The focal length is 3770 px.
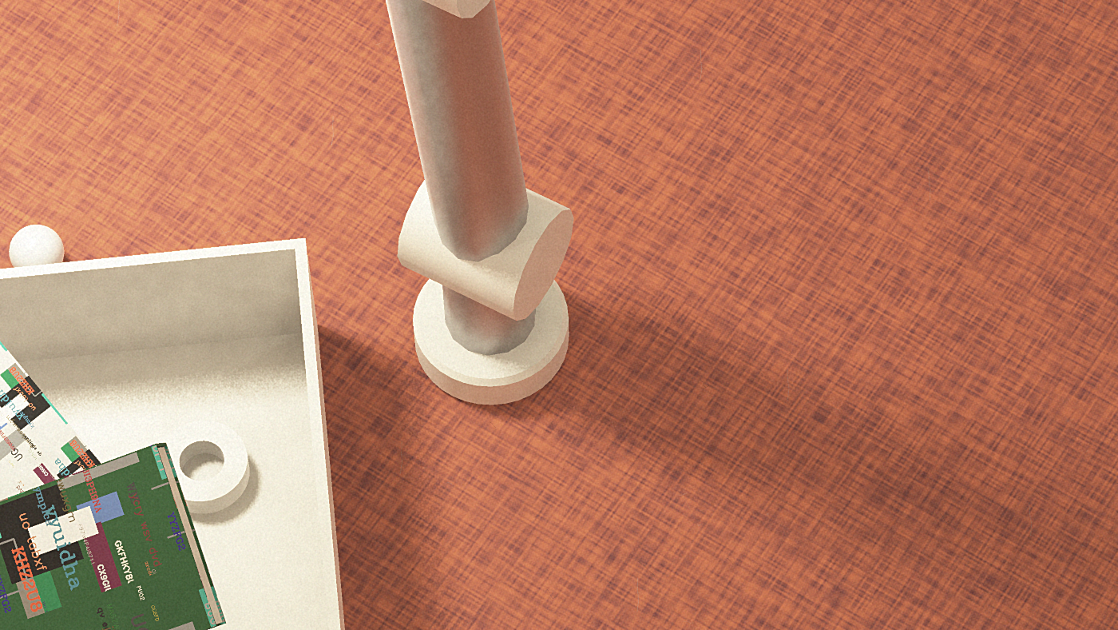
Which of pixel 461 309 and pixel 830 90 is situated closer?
pixel 461 309

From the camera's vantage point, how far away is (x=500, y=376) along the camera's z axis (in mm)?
2675

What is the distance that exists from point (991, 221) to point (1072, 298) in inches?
3.38

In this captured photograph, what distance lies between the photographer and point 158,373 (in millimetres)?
2716

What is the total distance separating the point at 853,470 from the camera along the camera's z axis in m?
2.672

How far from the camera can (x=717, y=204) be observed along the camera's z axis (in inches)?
109.64

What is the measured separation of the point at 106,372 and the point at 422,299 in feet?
0.768

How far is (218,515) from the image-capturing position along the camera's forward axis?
2.658 meters

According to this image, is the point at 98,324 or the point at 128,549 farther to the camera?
the point at 98,324

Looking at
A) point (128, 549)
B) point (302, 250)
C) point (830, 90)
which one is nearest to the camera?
point (128, 549)

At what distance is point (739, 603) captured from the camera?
2621 mm

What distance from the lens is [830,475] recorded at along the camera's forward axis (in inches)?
105.14

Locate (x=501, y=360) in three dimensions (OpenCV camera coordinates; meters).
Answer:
(-0.041, 0.033, 2.681)

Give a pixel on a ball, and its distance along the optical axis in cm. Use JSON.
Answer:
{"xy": [36, 247], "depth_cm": 273.0}

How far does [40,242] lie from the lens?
2.731 metres

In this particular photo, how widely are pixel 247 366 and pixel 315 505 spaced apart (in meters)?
0.124

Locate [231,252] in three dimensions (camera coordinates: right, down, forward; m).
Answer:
(-0.228, -0.044, 2.630)

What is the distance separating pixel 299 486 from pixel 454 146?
36.3 cm
